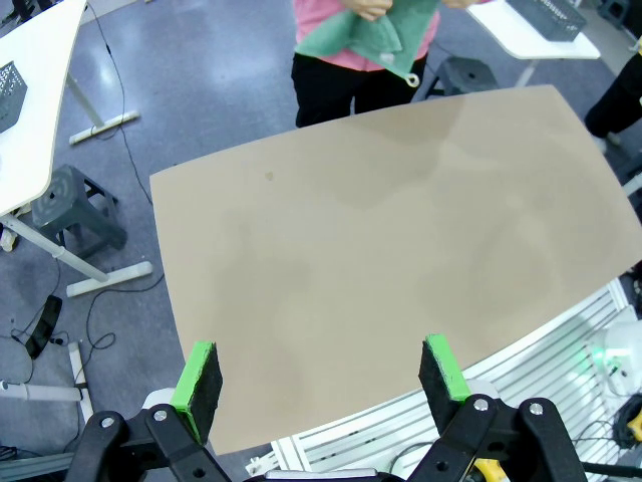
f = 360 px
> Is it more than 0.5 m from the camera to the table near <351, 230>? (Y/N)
Y
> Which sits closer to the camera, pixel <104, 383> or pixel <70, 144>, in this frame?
Closer: pixel <104, 383>
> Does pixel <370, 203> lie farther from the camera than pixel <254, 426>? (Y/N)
Y
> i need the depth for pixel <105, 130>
Roughly 1.9 m from the viewpoint.
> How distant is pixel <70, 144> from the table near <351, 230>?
They're about 2.1 m apart.
